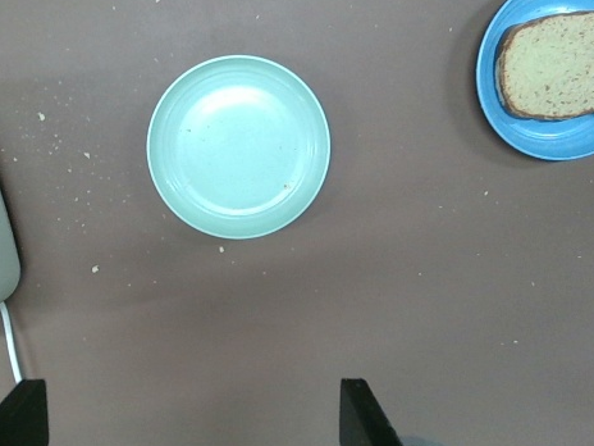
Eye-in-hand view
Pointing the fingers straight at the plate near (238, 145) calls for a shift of 2 centimeters right and 9 centimeters up.
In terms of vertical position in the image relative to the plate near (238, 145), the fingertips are further down.
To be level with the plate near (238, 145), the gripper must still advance 40 centimeters.
